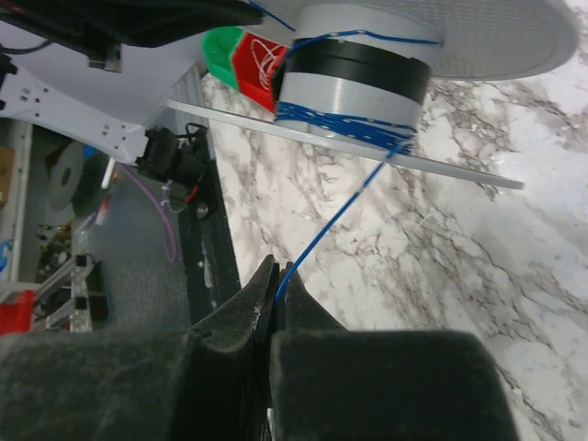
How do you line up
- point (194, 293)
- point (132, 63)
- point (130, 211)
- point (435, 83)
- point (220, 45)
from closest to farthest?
point (435, 83) < point (194, 293) < point (220, 45) < point (132, 63) < point (130, 211)

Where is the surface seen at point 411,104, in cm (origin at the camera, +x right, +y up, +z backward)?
(5.8, 6.1, -18.3)

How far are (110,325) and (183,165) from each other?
0.413 meters

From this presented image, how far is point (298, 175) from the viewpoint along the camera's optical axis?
0.563 meters

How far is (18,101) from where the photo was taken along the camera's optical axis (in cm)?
44.2

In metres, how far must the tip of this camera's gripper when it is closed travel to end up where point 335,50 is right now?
0.109

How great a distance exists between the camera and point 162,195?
30.89 inches

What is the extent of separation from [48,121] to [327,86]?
0.460 m

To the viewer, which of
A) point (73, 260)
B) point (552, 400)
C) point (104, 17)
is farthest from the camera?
point (73, 260)

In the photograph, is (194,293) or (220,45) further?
(220,45)

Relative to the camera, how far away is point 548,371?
0.324 metres

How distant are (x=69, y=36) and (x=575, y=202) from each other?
1.394 feet

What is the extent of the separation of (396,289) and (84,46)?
1.228 feet

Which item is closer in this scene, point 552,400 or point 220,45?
point 552,400

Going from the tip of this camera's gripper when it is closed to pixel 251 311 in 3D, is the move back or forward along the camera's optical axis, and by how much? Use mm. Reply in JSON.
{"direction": "back", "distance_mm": 58}

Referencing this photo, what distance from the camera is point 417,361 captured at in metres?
0.031

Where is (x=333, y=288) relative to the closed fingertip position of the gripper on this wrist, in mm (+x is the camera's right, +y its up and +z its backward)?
(54, -68, -330)

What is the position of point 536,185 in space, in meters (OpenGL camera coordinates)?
(0.245, 0.039, -0.364)

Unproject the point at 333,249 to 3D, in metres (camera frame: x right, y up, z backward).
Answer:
(0.051, -0.036, -0.493)

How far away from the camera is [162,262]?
28.65 inches

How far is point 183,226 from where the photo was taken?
2.332 ft

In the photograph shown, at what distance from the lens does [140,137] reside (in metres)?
0.579

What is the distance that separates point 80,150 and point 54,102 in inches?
21.90

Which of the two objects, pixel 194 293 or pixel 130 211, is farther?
pixel 130 211

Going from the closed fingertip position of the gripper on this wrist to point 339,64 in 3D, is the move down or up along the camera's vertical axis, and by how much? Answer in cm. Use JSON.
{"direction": "up", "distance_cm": 9.6}

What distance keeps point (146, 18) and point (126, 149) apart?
1.335 feet

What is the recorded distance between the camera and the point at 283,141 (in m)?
0.600
